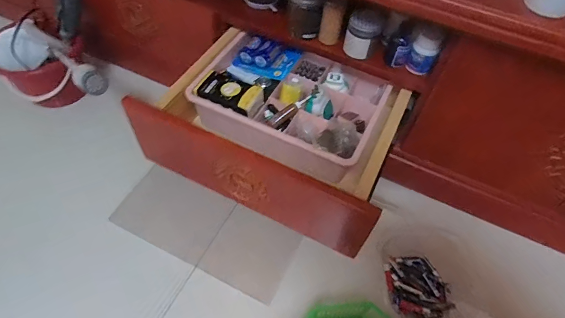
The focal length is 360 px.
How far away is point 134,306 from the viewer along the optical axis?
807mm

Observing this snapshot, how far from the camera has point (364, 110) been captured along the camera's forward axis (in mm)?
672

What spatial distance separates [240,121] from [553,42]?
430 millimetres

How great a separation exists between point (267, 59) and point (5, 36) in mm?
556

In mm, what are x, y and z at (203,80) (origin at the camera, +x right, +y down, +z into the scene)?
(-138, -137, 629)

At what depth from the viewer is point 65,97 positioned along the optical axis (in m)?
0.905

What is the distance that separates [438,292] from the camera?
64.1 centimetres

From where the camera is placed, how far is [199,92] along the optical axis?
0.610 metres

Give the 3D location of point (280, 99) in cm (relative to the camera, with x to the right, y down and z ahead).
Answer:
(-0.3, -10.5, 63.6)

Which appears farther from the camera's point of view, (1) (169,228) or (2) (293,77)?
(1) (169,228)

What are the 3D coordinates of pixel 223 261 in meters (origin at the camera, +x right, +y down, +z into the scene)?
(-0.109, 0.189, 0.662)

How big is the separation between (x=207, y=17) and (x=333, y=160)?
1.336 feet

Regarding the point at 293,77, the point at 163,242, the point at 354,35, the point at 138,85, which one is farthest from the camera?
the point at 138,85

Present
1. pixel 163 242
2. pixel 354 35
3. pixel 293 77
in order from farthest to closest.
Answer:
pixel 163 242
pixel 293 77
pixel 354 35

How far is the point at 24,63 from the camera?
78.1 centimetres

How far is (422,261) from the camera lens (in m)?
0.672

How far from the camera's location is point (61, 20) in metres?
0.779

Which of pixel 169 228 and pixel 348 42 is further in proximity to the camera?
pixel 169 228

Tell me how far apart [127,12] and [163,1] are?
0.401 feet

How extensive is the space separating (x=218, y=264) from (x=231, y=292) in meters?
0.056

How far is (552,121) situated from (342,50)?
382 mm

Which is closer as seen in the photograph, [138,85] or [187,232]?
[187,232]

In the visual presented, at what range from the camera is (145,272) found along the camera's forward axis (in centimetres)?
84.0
